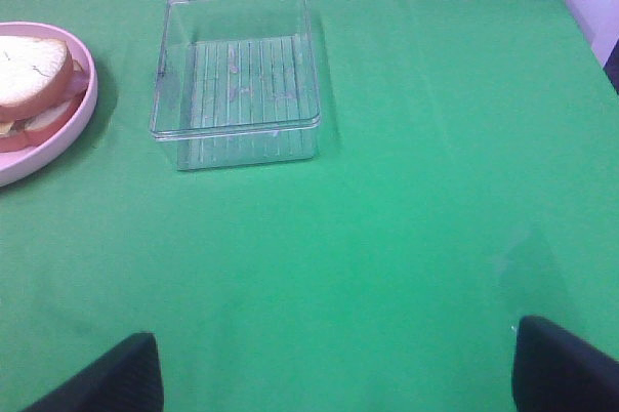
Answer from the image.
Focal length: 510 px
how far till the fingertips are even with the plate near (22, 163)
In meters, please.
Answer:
About 0.297 m.
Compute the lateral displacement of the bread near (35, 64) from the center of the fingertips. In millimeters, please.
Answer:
245 mm to the left, approximately.
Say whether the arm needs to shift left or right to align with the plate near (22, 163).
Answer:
left
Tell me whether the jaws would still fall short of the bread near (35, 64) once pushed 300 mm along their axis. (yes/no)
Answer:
Yes
